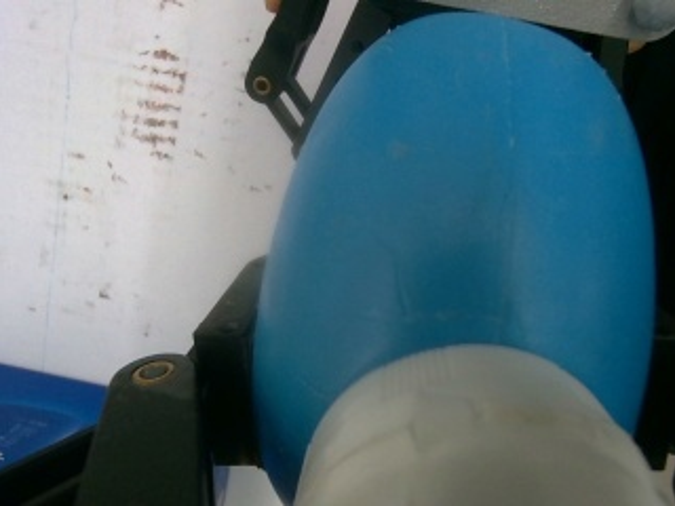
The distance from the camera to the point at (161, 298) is 36.0 cm.
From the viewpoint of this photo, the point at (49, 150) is 34.0 cm away.
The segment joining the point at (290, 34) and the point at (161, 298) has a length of 28.0 cm.
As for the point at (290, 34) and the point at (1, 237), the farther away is the point at (1, 237).
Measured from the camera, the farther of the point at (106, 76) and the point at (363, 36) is the point at (106, 76).
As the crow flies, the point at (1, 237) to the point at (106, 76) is 14.6 cm.
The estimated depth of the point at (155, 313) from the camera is 36.3 cm.
